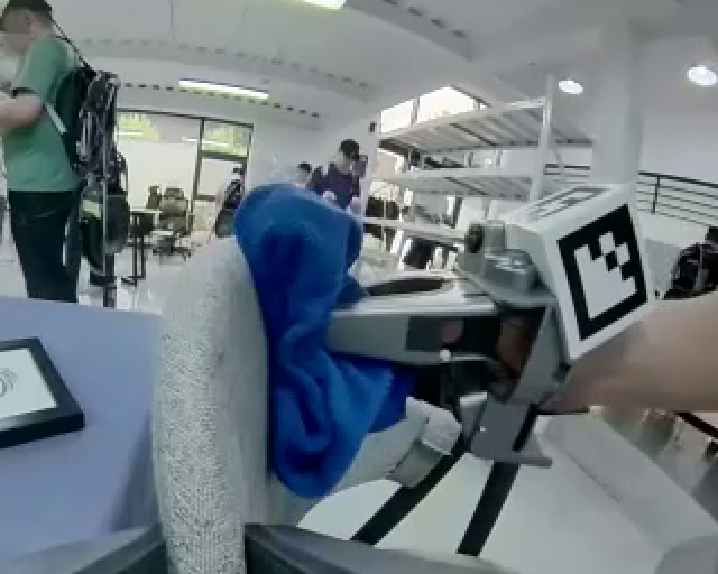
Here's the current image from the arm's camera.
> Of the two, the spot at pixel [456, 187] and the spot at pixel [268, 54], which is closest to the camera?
The spot at pixel [456, 187].
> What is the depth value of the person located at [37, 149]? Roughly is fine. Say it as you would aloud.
Eighty-one centimetres.
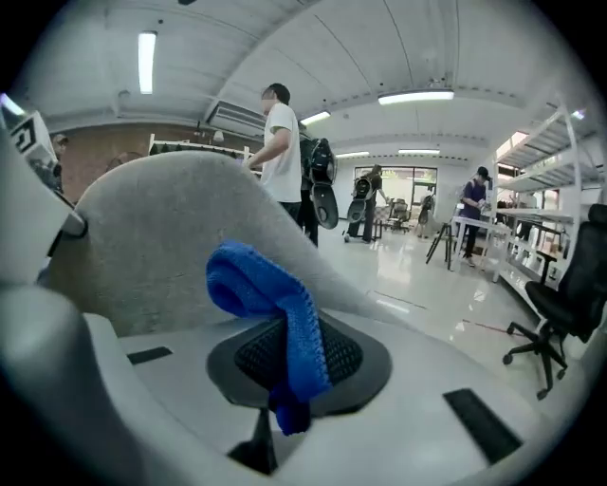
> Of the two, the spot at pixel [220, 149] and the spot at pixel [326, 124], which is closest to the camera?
The spot at pixel [220, 149].
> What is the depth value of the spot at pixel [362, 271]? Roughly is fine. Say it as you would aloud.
One hundred sixty-one centimetres.
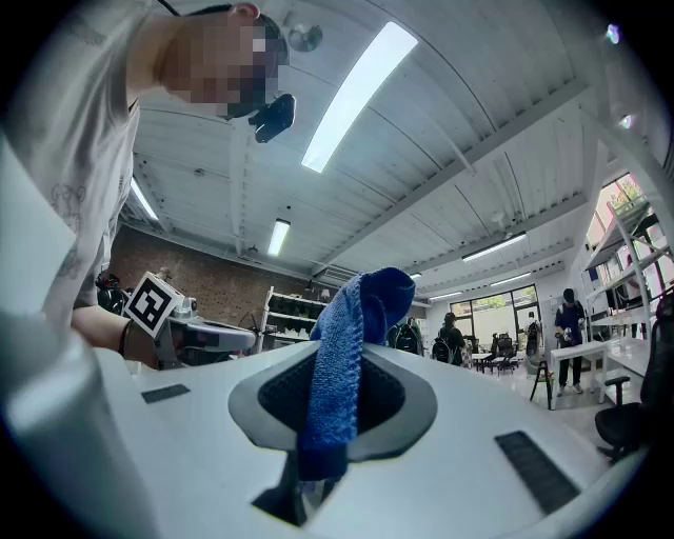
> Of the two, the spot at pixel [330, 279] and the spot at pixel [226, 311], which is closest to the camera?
The spot at pixel [226, 311].
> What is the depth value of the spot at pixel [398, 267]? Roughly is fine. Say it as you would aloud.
Four hundred five centimetres.
